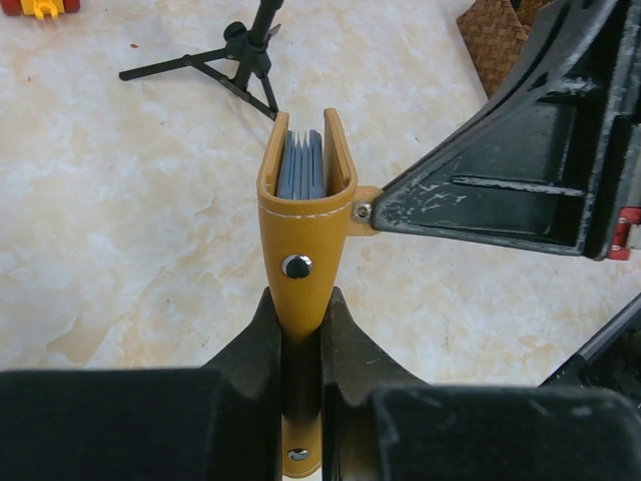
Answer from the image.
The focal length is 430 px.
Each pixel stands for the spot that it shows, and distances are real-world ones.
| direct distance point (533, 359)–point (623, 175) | 0.378 metres |
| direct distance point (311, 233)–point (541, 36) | 0.151 metres |
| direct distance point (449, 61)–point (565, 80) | 0.475 metres |
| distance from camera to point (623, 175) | 0.153 metres |
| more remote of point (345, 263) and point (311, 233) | Point (345, 263) |
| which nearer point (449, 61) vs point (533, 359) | Point (533, 359) |
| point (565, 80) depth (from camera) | 0.158 metres |
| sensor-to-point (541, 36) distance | 0.181 metres |
